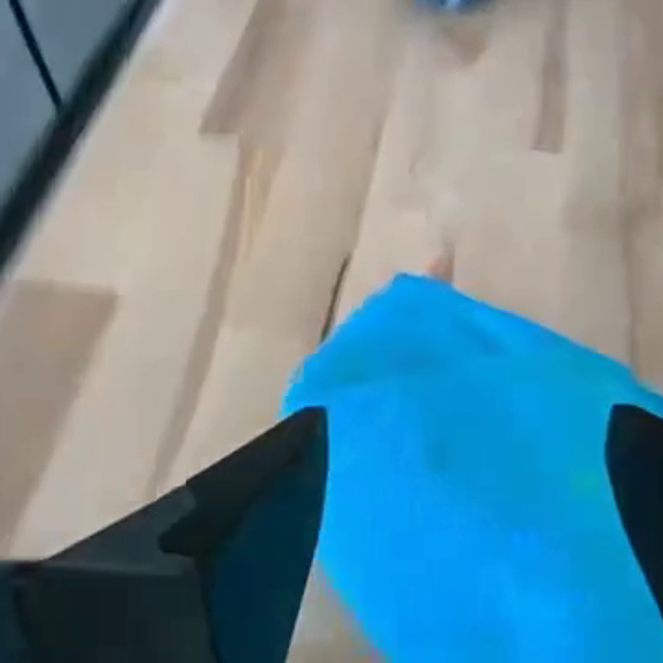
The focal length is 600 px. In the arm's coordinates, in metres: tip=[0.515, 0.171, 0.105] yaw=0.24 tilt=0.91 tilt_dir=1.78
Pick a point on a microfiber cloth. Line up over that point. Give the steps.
Microfiber cloth: pixel (477, 555)
Spot straight below the gripper: (442, 552)
Offset right in the picture: about 0.011 m
Offset up in the picture: about -0.001 m
Picture right, in the arm's axes = (cos(yaw), sin(yaw)) = (cos(0.24), sin(0.24)) = (0.971, 0.238)
Picture up, in the arm's axes = (-sin(yaw), cos(yaw)) = (-0.238, 0.971)
Move = offset right * picture right + offset up * picture up = 0.011 * (0.971, 0.238) + (-0.001) * (-0.238, 0.971) = (0.011, 0.002) m
Target = tip + move = (0.515, 0.171) + (0.011, 0.002) = (0.526, 0.173) m
Distance to move = sqrt(0.011^2 + 0.002^2) = 0.011 m
Lined up already (within 0.02 m)? 0.011 < 0.02, so yes
